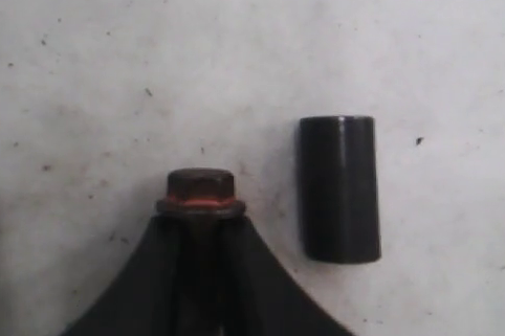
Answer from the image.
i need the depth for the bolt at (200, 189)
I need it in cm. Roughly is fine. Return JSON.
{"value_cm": 11}
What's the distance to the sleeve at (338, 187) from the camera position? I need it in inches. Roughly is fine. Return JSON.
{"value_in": 5}
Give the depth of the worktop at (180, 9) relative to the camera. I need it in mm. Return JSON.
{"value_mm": 127}
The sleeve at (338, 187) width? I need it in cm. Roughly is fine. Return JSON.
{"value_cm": 2}
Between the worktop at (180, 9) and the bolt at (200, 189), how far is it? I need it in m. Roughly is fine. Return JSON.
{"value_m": 0.05}
